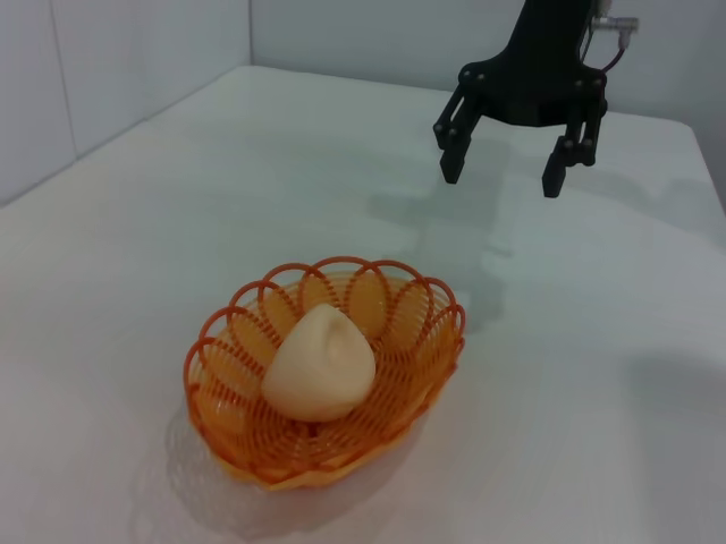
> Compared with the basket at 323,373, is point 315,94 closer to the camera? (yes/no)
No
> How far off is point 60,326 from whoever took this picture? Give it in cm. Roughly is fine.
~44 cm
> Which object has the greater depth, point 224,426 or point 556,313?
Point 556,313
